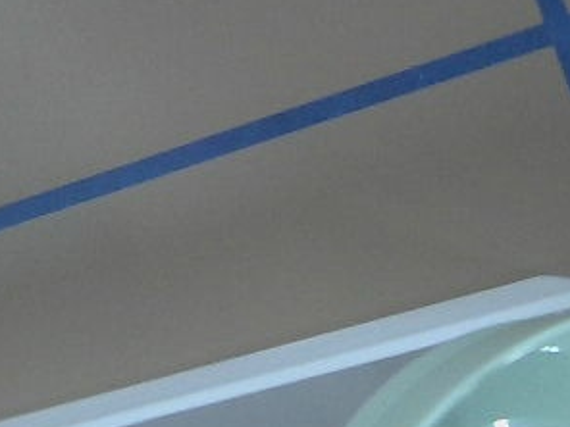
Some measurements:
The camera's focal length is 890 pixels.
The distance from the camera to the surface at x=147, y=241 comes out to 38.6 centimetres.
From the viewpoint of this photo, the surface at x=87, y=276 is 39.0 centimetres away.
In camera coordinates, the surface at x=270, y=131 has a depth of 37.7 centimetres.
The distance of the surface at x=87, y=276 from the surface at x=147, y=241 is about 3.1 centimetres.
